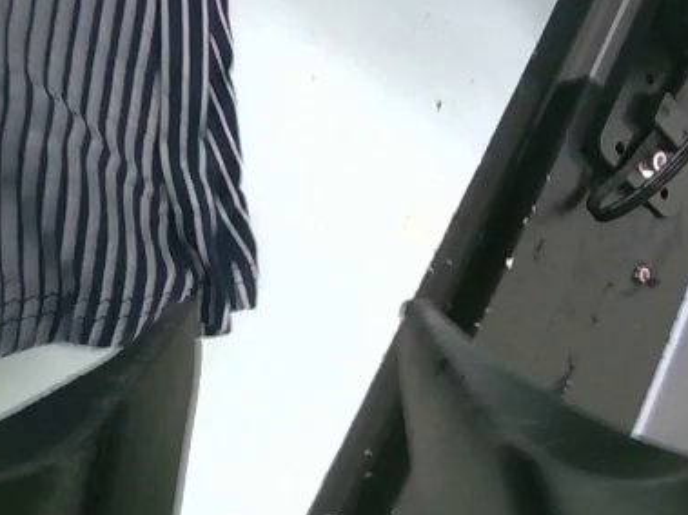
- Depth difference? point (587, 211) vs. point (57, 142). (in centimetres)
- roughly 12.9 cm
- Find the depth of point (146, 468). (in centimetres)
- roughly 12.1 cm
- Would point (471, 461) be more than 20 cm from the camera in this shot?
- no
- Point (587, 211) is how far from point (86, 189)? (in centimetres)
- roughly 23.3 cm
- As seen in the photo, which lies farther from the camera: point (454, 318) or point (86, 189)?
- point (454, 318)
